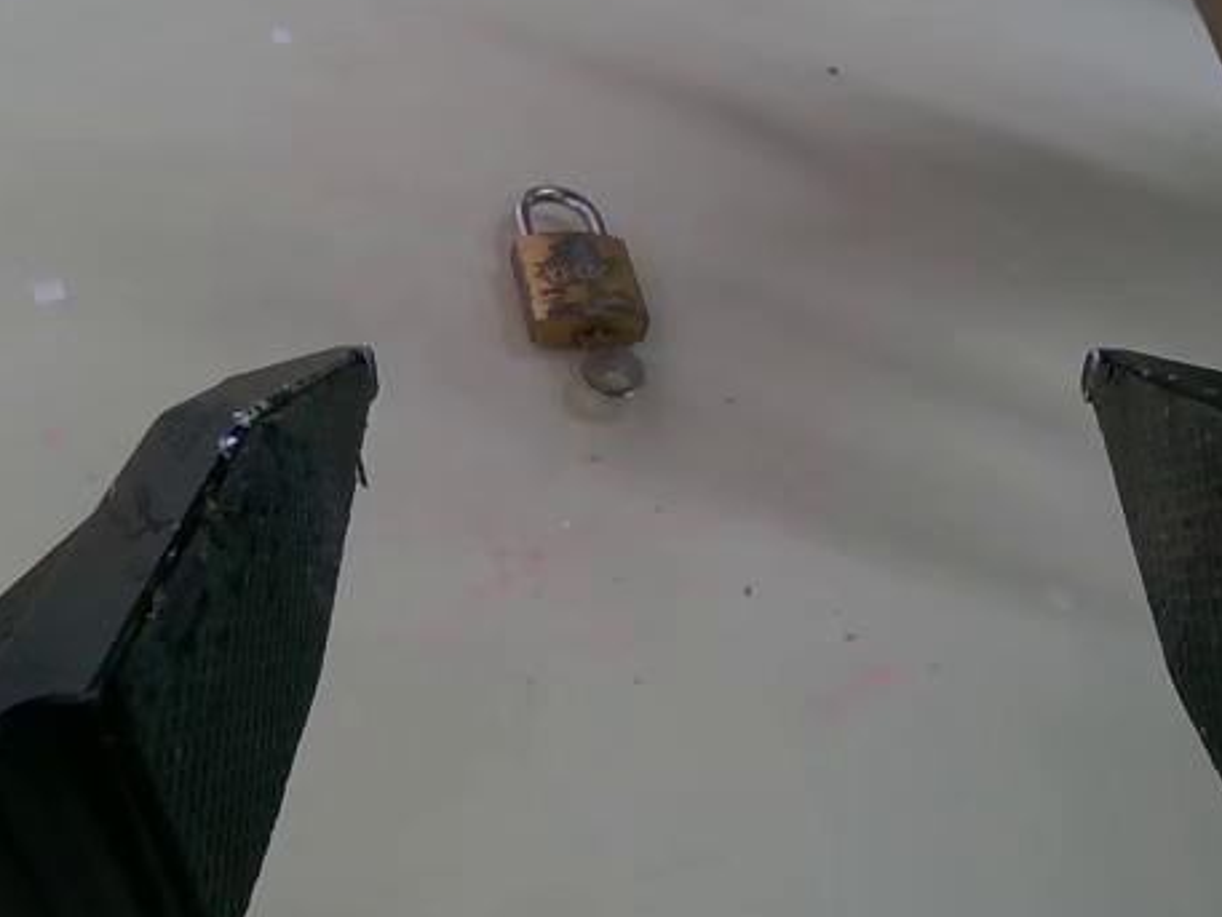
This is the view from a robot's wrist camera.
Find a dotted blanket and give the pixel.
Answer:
Not in view.
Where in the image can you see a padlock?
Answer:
column 576, row 284
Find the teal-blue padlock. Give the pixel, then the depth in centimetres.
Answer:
Teal-blue padlock not found.
